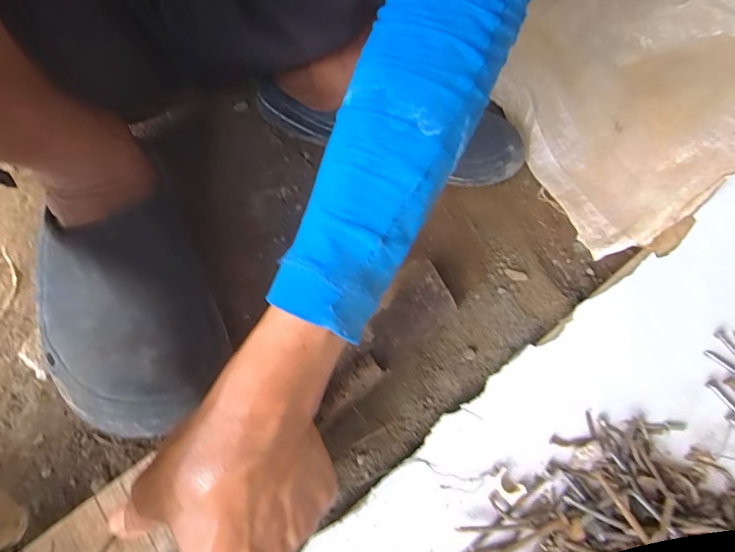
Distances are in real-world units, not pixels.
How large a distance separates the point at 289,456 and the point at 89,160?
230 millimetres

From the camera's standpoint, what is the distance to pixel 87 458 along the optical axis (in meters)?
0.32

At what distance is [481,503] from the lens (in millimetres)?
294

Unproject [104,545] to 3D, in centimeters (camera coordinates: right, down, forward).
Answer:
(-15.2, 15.7, 26.8)

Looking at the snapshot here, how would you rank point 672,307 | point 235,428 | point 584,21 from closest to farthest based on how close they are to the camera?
point 235,428 < point 672,307 < point 584,21

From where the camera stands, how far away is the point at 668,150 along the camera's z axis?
384 mm

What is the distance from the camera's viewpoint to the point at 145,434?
0.30 meters

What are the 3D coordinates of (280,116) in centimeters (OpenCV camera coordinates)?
(-8.8, -16.2, 45.7)

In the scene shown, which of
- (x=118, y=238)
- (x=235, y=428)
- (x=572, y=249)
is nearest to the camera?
(x=235, y=428)

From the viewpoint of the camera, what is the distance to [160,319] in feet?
1.04

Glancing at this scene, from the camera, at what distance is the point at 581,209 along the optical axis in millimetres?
432

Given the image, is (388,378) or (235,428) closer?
(235,428)

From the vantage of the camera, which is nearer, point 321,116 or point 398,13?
point 398,13

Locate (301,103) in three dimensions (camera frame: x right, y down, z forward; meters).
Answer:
(-0.063, -0.168, 0.433)

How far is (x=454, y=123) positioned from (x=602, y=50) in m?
0.37

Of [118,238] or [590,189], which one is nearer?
[118,238]

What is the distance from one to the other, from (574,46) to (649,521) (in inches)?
18.40

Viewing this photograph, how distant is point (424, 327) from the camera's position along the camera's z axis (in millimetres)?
347

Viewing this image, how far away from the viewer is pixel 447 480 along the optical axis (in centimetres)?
30.1

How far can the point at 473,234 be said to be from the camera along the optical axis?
16.41 inches

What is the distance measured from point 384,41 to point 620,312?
0.28m

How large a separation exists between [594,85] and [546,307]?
0.865ft

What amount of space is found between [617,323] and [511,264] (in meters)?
0.10
